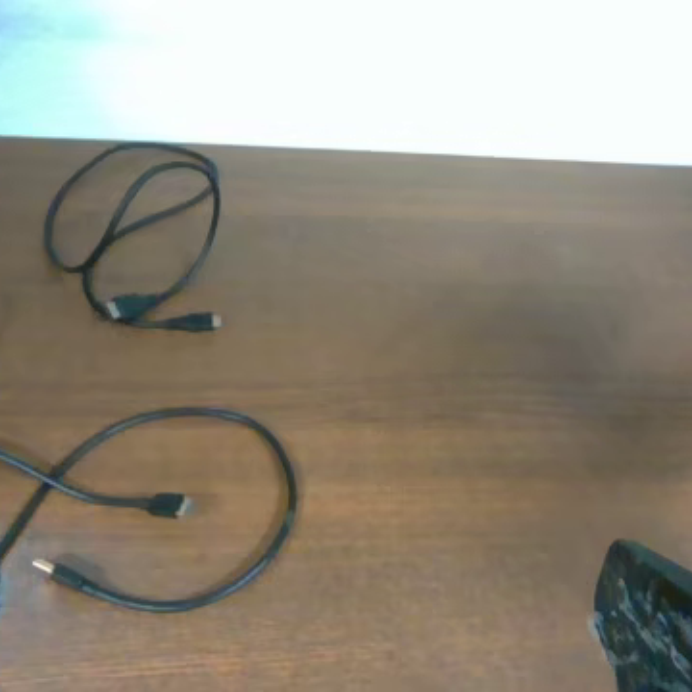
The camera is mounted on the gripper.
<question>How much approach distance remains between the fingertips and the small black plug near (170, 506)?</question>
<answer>247mm ahead.</answer>
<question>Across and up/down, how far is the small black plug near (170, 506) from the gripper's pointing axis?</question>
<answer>It's 91mm to the left and 199mm down in the gripper's frame.</answer>
